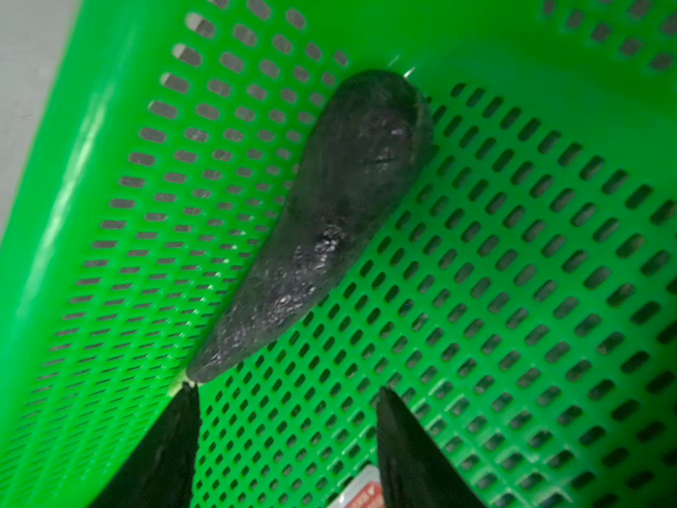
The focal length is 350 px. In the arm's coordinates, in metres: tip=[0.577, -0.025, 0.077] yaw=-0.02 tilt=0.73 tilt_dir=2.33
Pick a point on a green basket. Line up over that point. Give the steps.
Green basket: at (70, 197)
Where the gripper would land: (363, 346)
Error right in the image: about -0.046 m
Error up in the image: about 0.052 m
Image right, in the arm's axes = (cos(yaw), sin(yaw)) = (cos(-0.02), sin(-0.02)) = (1.000, -0.020)
Image up, in the arm's axes = (-sin(yaw), cos(yaw)) = (0.020, 1.000)
Move = error right * image right + error up * image up = -0.046 * (1.000, -0.020) + 0.052 * (0.020, 1.000) = (-0.045, 0.053) m
Target = tip + move = (0.577, -0.025) + (-0.045, 0.053) = (0.532, 0.028) m
Length of the move = sqrt((-0.045)^2 + 0.053^2) = 0.070 m
Lined up to begin with (within 0.02 m)? 0.070 >= 0.02, so no
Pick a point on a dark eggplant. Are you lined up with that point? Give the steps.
Dark eggplant: at (328, 228)
Where the gripper would land: (363, 346)
Error right in the image: about -0.001 m
Error up in the image: about 0.045 m
Image right, in the arm's axes = (cos(yaw), sin(yaw)) = (cos(-0.02), sin(-0.02)) = (1.000, -0.020)
Image up, in the arm's axes = (-sin(yaw), cos(yaw)) = (0.020, 1.000)
Move = error right * image right + error up * image up = -0.001 * (1.000, -0.020) + 0.045 * (0.020, 1.000) = (0.000, 0.045) m
Target = tip + move = (0.577, -0.025) + (0.000, 0.045) = (0.577, 0.020) m
Length of the move = sqrt(0.000^2 + 0.045^2) = 0.045 m
Lined up (within 0.02 m)? 0.045 >= 0.02, so no
